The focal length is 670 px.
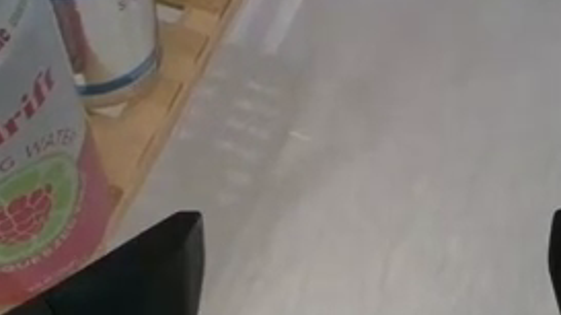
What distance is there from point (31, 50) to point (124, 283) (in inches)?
3.33

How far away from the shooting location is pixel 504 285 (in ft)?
1.374

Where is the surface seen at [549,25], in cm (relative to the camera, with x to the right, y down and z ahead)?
(22.4, -10.9, 53.8)

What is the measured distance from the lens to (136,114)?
0.865 ft

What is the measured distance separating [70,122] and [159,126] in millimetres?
90

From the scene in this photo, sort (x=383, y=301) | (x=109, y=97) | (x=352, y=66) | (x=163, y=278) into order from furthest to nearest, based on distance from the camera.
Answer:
(x=352, y=66), (x=383, y=301), (x=109, y=97), (x=163, y=278)

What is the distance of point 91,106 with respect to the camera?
0.849 feet

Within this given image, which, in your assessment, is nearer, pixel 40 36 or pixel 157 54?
pixel 40 36

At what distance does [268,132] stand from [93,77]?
22.8 centimetres

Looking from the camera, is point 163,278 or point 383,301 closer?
point 163,278

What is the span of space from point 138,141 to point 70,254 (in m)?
0.062

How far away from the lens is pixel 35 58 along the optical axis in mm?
148

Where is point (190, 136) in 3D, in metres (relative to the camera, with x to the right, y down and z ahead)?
(-0.061, -0.015, 0.460)

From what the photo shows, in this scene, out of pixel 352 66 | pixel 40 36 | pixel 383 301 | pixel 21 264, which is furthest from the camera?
pixel 352 66

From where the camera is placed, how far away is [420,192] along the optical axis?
0.450 meters

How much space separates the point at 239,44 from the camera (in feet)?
1.658

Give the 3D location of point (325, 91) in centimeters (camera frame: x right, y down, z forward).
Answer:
(3.4, -4.9, 48.8)

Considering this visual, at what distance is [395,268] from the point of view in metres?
0.420

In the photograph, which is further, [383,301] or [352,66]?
[352,66]

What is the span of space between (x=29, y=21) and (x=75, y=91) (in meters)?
0.035

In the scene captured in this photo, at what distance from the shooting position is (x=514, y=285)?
1.376 ft

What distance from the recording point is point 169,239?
0.094 metres

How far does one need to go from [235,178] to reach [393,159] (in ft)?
0.362
